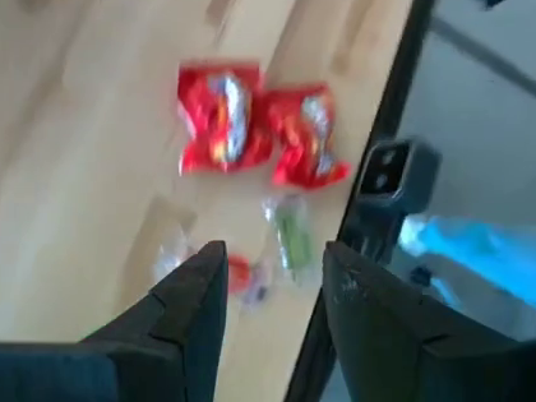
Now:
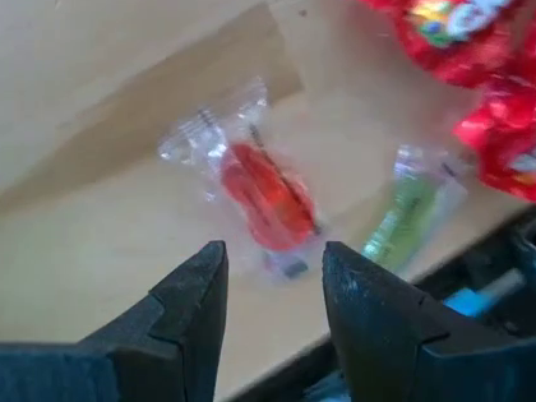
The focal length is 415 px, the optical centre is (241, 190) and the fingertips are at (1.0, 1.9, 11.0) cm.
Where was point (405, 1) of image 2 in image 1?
[208, 156]
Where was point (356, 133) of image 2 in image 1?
[236, 215]
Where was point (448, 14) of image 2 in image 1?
[226, 147]
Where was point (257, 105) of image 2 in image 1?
[182, 234]
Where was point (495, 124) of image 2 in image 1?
[288, 166]
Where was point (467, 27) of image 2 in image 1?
[238, 146]
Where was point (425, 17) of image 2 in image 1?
[219, 155]
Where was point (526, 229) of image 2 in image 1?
[358, 189]
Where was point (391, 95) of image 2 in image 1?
[237, 188]
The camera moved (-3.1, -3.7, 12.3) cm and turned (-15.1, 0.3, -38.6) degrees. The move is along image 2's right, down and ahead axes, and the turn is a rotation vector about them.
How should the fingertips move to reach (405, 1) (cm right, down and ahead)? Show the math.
Same point in image 1: (208, 156)
Lens distortion: small
Corrected for the turn = (208, 156) rotated by (15.1, -0.3, 38.6) degrees = (271, 34)
Disparity in x = 271 - 405 = -134 px
Pixels from centre = 271 - 241 = 30 px
Depth = (focal length × move right - pixels from centre × move ahead) / disparity = (415 × (-3.1) - 30 × 12.3) / (-134) = (-1286.5 - 369) / (-134) = -1655.5 / (-134) = 12.4 cm
Right of the camera = (x - centre x) × depth / focal length = (405 - 241) × 12.4 / 415 = 4.9 cm
Down from the camera = (y - centre y) × depth / focal length = (1 - 190) × 12.4 / 415 = -5.6 cm
From the fingertips = (right, down, depth) - fingertips = (4.9, -5.6, 12.4) - (1.0, 1.9, 11.0) = (3.9, -7.5, 1.4) cm
Is that point where the fingertips would close? no
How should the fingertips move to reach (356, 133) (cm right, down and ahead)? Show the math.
Same point in image 1: (236, 215)
Lens distortion: small
Corrected for the turn = (236, 215) rotated by (15.1, -0.3, 38.6) degrees = (255, 103)
Disparity in x = 255 - 356 = -101 px
Pixels from centre = 255 - 241 = 14 px
Depth = (focal length × move right - pixels from centre × move ahead) / disparity = (415 × (-3.1) - 14 × 12.3) / (-101) = (-1286.5 - 172.2) / (-101) = -1458.7 / (-101) = 14.4 cm
Right of the camera = (x - centre x) × depth / focal length = (356 - 241) × 14.4 / 415 = 4.0 cm
Down from the camera = (y - centre y) × depth / focal length = (133 - 190) × 14.4 / 415 = -2.0 cm
From the fingertips = (right, down, depth) - fingertips = (4.0, -2.0, 14.4) - (1.0, 1.9, 11.0) = (3.0, -3.9, 3.4) cm
Is that point where the fingertips would close? no
